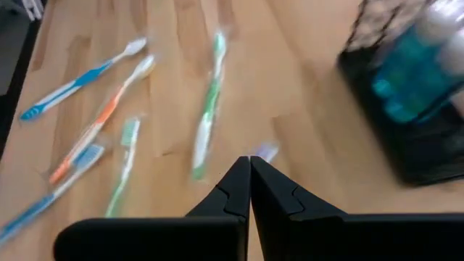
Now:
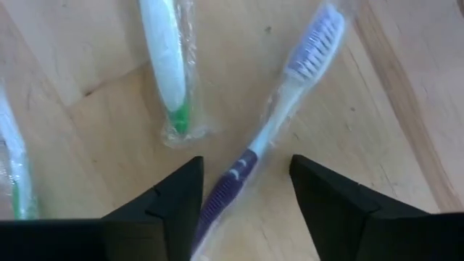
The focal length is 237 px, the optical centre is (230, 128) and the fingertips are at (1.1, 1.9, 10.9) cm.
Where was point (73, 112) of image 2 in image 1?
[156, 160]
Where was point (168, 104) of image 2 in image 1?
[194, 165]
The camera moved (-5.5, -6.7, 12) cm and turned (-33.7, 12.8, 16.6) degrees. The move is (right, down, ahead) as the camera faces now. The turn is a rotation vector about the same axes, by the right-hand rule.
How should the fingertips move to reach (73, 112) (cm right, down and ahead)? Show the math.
Match in image 1: (156, 160)
Lens distortion: small
Corrected for the turn = (156, 160) rotated by (33.7, -12.8, -16.6) degrees = (76, 44)
Shift in y = 44 - 112 = -68 px
Pixels from centre = 44 - 128 = -84 px
Depth = (focal length × move down - pixels from centre × move ahead) / shift = (237 × (-6.7) - (-84) × 12) / (-68) = (-1587.9 - (-1008)) / (-68) = -579.9 / (-68) = 8.5 cm
Right of the camera = (x - centre x) × depth / focal length = (73 - 230) × 8.5 / 237 = -5.6 cm
Down from the camera = (y - centre y) × depth / focal length = (112 - 128) × 8.5 / 237 = -0.6 cm
Offset = (right, down, depth) - fingertips = (-5.6, -0.6, 8.5) - (1.1, 1.9, 10.9) = (-6.7, -2.5, -2.4) cm
Would closing now pinch that exact spot? no
